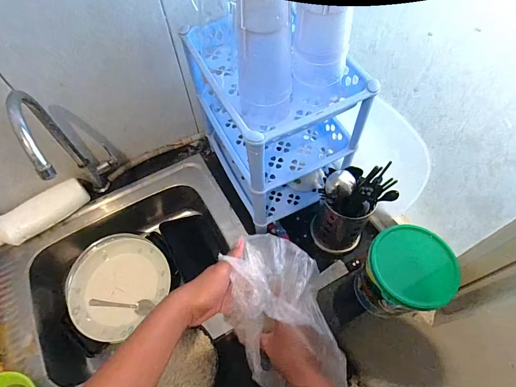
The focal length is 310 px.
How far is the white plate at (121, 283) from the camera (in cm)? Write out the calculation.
Opposite edges: (153, 244), (74, 327)
True span ≈ 26.3 cm
Span in pixels = √((153 − 74)² + (327 − 244)²) = 115 px
Depth = focal length × true span ÷ span in pixels = 310 × 26.3 ÷ 115 = 70.9 cm
